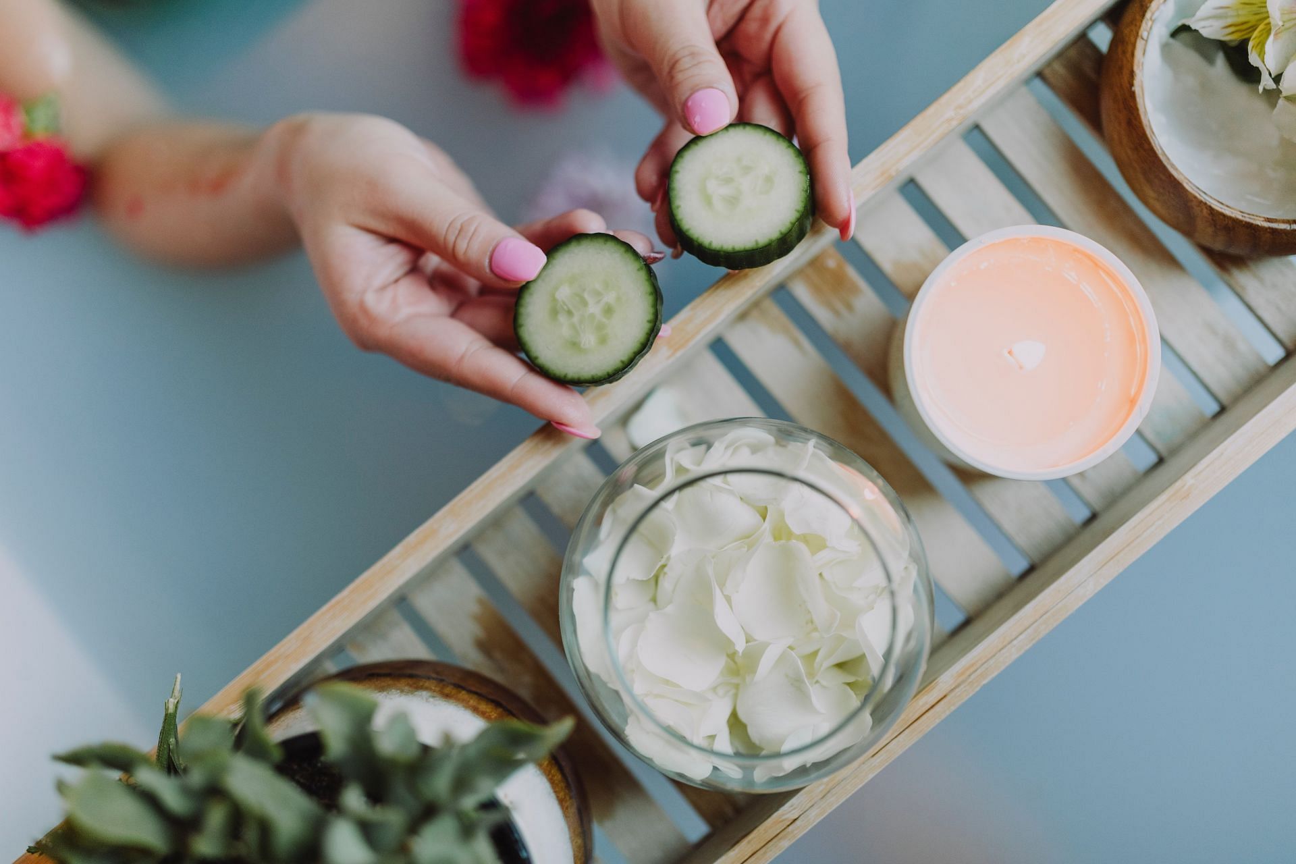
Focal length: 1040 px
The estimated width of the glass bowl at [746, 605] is 10.1 cm.
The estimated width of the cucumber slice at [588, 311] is 4.7 cm.
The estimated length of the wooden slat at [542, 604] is 12.9 cm.
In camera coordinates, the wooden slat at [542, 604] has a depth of 36.0 cm.
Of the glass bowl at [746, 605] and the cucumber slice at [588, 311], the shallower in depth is the glass bowl.
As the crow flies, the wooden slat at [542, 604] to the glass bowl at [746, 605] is 10.5 cm.
